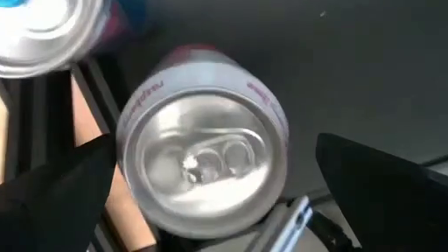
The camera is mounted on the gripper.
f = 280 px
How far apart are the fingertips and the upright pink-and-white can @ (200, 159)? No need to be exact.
About 2 cm
